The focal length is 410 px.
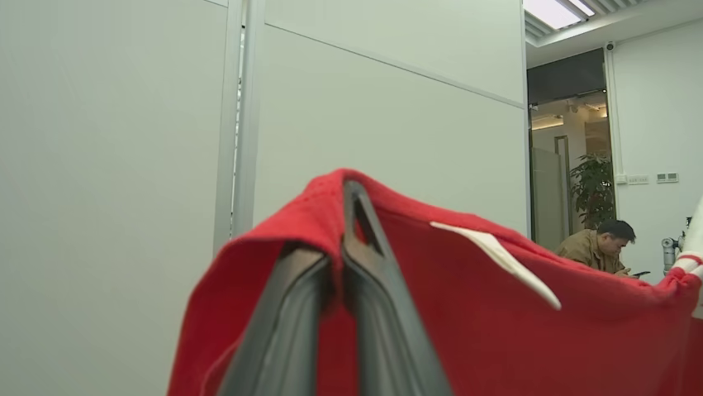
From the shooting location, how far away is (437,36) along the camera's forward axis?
920 mm

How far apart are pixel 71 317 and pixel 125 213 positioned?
0.15m

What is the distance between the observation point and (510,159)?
1.08 m

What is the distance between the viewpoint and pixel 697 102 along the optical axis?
2121 mm

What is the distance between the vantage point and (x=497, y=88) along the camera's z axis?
1.06 metres

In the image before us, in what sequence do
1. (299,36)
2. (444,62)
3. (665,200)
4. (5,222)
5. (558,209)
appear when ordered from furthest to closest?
(558,209) > (665,200) > (444,62) > (299,36) > (5,222)

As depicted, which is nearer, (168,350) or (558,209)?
(168,350)

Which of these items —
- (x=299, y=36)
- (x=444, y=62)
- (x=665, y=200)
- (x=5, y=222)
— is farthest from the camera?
(x=665, y=200)

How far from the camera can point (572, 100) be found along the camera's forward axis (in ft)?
9.28

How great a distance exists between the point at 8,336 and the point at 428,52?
0.89 m

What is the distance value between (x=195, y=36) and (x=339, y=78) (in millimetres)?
270

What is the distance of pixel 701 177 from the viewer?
6.870 ft

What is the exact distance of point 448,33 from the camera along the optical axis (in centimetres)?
94.7

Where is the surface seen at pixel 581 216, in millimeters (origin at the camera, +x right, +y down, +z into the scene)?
(1638, 125, 2960)

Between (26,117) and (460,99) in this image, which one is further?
(460,99)

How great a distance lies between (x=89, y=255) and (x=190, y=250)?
0.436 feet

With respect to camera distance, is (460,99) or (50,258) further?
(460,99)

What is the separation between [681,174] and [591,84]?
2.677ft

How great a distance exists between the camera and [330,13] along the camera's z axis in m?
0.73

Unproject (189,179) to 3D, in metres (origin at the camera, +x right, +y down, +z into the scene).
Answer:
(-0.243, -0.028, 0.583)

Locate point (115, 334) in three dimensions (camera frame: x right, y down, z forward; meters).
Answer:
(-0.324, 0.188, 0.532)

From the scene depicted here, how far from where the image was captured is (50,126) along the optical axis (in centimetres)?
46.0

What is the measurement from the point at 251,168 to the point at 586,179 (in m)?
2.98
